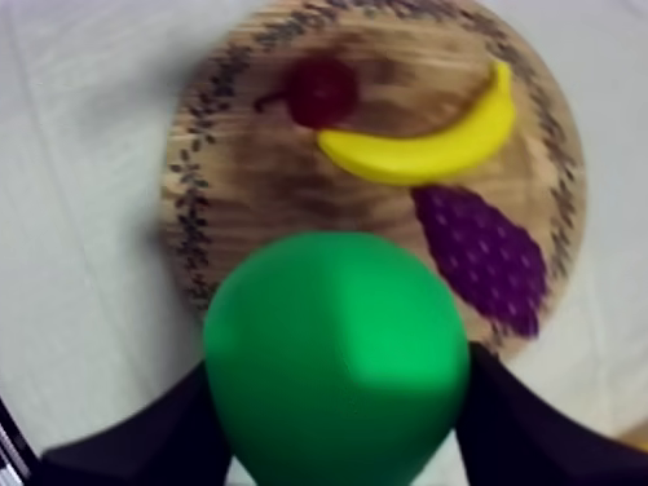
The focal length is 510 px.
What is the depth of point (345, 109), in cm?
29.1
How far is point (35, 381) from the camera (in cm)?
29.1
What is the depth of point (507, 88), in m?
0.329
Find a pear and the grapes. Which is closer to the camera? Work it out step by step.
Pear: at (331, 339), depth ≈ 9.5 cm
Grapes: at (488, 252), depth ≈ 31.0 cm
Comparison: 9.5 < 31.0
Closer to the camera: pear
